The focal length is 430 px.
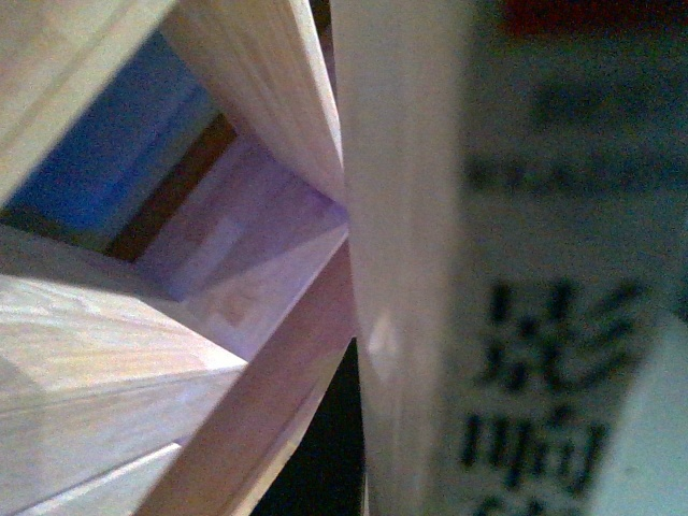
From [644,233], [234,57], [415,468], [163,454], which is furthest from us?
[163,454]

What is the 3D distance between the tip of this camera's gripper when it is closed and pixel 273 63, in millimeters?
357

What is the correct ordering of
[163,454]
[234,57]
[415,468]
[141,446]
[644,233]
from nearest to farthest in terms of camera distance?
[644,233], [415,468], [234,57], [141,446], [163,454]

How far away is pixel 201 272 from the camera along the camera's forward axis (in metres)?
0.756

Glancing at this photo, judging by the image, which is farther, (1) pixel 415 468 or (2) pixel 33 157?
(2) pixel 33 157

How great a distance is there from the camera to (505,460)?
0.194 ft

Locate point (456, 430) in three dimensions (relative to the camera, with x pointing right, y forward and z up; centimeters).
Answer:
(1.6, 6.0, -2.4)

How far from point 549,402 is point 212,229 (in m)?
0.767

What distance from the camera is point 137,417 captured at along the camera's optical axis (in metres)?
0.473

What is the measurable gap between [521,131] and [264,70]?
423 millimetres

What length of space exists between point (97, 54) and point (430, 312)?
204 mm

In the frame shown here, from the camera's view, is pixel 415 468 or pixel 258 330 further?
pixel 258 330

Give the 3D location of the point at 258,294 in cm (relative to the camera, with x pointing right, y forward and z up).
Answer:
(-14.6, 73.8, -5.1)

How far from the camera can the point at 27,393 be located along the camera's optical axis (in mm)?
291

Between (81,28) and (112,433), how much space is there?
406 mm

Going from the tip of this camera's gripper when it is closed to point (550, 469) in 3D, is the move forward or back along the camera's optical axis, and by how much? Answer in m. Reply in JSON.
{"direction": "back", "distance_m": 0.043}

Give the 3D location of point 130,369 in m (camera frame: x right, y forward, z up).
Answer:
(-0.207, 0.415, -0.102)

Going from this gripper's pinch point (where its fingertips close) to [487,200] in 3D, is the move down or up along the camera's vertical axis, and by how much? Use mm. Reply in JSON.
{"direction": "up", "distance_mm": 28}

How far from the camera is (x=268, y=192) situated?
0.768 meters

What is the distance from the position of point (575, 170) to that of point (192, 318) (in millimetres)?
737

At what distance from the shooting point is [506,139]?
45mm

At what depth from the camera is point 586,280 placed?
0.049 metres

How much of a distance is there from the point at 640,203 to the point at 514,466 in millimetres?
38

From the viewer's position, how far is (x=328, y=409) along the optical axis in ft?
0.243

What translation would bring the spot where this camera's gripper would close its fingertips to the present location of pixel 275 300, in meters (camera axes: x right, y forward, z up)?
(-0.125, 0.632, -0.041)

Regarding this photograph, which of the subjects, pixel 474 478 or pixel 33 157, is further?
pixel 33 157

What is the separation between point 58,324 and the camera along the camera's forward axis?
15.53 inches
